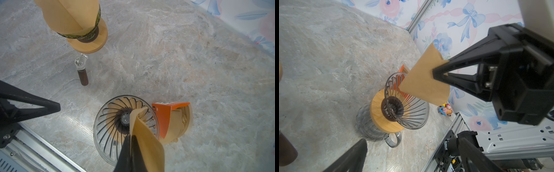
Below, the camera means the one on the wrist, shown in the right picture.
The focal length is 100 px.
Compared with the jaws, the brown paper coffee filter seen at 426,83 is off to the right.
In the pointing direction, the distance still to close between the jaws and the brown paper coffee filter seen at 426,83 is 8.6 cm.
